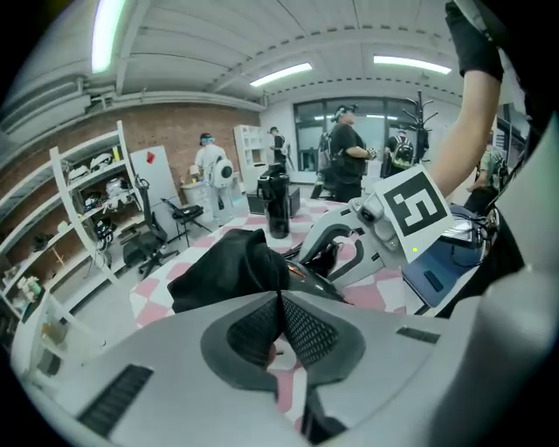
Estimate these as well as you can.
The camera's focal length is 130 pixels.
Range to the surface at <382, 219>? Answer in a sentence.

Along the camera's viewing axis, the surface at <382, 219> is 12.4 cm out.

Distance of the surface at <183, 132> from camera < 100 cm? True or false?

false

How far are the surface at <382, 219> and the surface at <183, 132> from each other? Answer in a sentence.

In the real scene, the surface at <382, 219> and the surface at <183, 132> are separated by 335.0 cm, point to point.

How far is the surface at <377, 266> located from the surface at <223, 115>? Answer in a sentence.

The direct distance between the surface at <377, 266> and the surface at <223, 115> works out to 401.0 cm.

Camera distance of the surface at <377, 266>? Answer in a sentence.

The surface at <377, 266> is at a depth of 13.4 cm.

